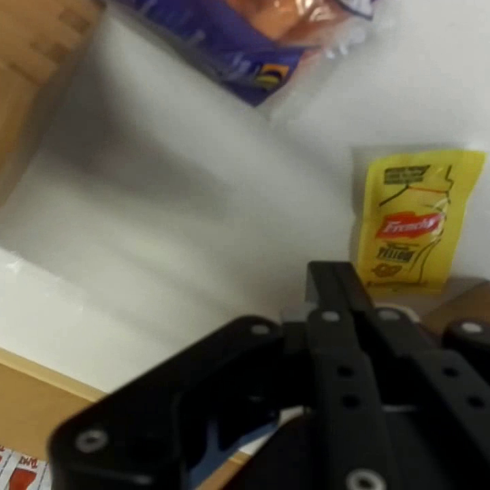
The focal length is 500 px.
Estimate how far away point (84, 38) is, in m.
0.15
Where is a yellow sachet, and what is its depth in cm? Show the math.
Pixel: (420, 182)
Edge pixels: (363, 216), (461, 228)
Size in the image = √((461 - 363)² + (228 - 216)²) = 99 px
Real size ≈ 4.0 cm
Distance from the camera = focal length × real size / size in the image = 500 × 4.0 / 99 = 20.2 cm
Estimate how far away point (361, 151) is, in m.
0.19
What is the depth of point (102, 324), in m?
0.27
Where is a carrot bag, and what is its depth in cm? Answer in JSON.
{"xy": [253, 41], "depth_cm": 13.4}
